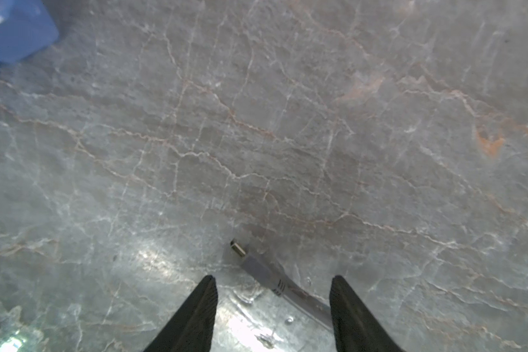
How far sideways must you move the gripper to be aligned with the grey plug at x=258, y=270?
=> 6 millimeters to the left
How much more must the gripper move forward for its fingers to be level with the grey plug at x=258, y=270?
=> 11 millimeters
